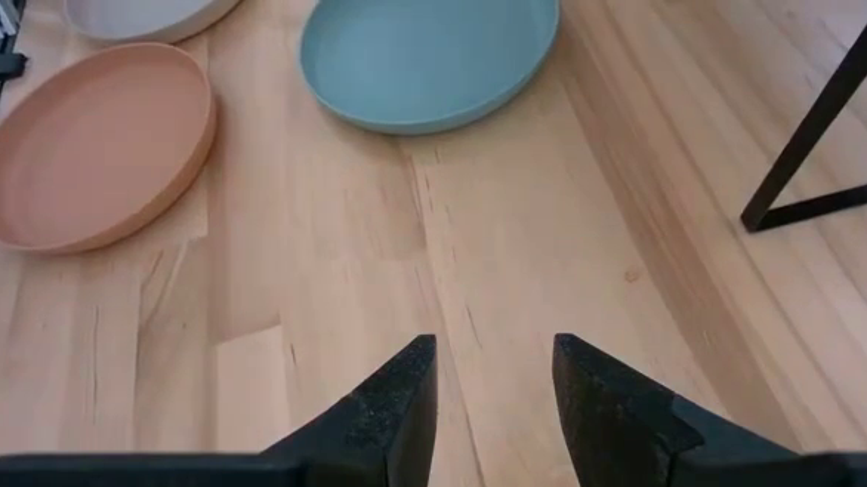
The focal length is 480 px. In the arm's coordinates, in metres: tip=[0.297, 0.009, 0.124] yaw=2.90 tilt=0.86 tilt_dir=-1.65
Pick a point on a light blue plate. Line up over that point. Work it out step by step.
Light blue plate: at (417, 64)
Going straight down, the gripper lands at: (528, 437)
Gap right in the picture ≈ -0.060 m
Gap up in the picture ≈ 0.251 m
Picture right, in the arm's axes = (cos(yaw), sin(yaw)) = (cos(2.90), sin(2.90)) = (-0.971, 0.239)
Picture up, in the arm's axes = (-sin(yaw), cos(yaw)) = (-0.239, -0.971)
Move = gap right * picture right + gap up * picture up = -0.060 * (-0.971, 0.239) + 0.251 * (-0.239, -0.971) = (-0.002, -0.258) m
Target = tip + move = (0.297, 0.009) + (-0.002, -0.258) = (0.295, -0.249) m
Length of the move = sqrt((-0.002)^2 + (-0.258)^2) = 0.258 m
Lined up already (within 0.02 m)? 0.258 >= 0.02, so no
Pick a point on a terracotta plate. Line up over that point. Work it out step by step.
Terracotta plate: at (98, 148)
Going straight down, the gripper lands at: (528, 437)
Gap right in the picture ≈ -0.308 m
Gap up in the picture ≈ 0.214 m
Picture right, in the arm's axes = (cos(yaw), sin(yaw)) = (cos(2.90), sin(2.90)) = (-0.971, 0.239)
Picture up, in the arm's axes = (-sin(yaw), cos(yaw)) = (-0.239, -0.971)
Move = gap right * picture right + gap up * picture up = -0.308 * (-0.971, 0.239) + 0.214 * (-0.239, -0.971) = (0.248, -0.281) m
Target = tip + move = (0.297, 0.009) + (0.248, -0.281) = (0.545, -0.272) m
Length of the move = sqrt(0.248^2 + (-0.281)^2) = 0.375 m
Lined up already (within 0.02 m)? 0.375 >= 0.02, so no
